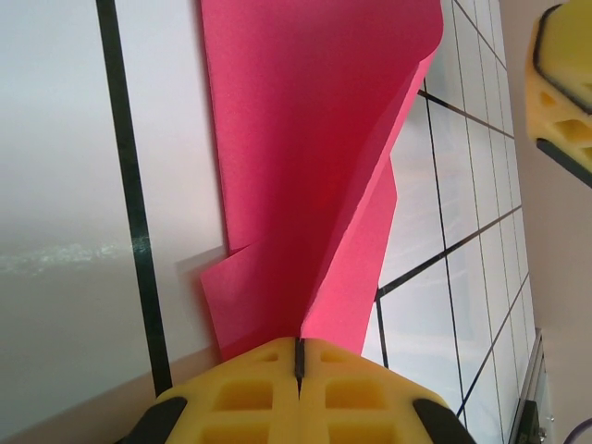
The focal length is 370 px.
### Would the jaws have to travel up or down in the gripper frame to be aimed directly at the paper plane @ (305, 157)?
Up.

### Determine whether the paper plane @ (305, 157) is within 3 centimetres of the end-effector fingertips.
No.

